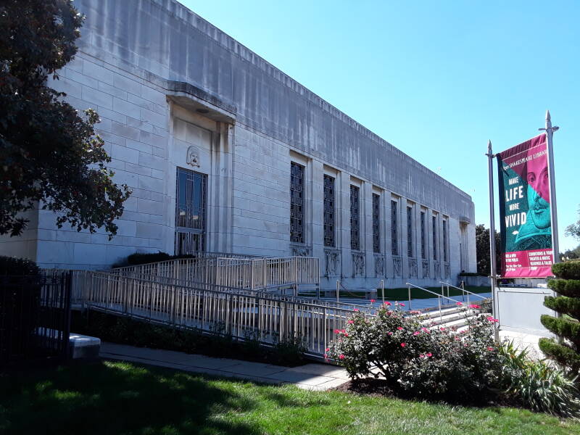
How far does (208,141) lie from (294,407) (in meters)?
16.2

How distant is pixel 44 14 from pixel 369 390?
847 centimetres

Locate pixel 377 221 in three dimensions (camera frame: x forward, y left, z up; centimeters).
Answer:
(3525, -626, -29)

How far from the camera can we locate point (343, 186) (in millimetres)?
30141

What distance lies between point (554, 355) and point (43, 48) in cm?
976

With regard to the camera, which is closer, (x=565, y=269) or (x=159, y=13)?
(x=565, y=269)

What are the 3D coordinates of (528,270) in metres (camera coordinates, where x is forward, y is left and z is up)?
(8.67, -4.20, -0.94)

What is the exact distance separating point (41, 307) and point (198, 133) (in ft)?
44.0

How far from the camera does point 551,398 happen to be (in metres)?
6.76

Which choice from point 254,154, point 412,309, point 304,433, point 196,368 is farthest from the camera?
point 254,154

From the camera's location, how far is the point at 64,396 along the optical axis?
6.06 meters

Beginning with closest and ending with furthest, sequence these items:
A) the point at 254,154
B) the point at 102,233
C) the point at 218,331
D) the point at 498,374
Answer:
1. the point at 498,374
2. the point at 218,331
3. the point at 102,233
4. the point at 254,154

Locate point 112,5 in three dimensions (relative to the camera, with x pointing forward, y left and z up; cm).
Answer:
(1670, 604, 720)

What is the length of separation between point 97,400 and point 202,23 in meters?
18.0

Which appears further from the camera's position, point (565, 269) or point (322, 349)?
point (322, 349)

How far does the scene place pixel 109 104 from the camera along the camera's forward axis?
1636 centimetres

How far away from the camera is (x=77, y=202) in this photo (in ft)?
30.1

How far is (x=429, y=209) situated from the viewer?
45562mm

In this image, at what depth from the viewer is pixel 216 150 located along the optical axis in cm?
2123

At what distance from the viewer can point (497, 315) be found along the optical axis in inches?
354

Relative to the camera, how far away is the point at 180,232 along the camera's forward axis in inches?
760

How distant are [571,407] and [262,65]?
20.7 m
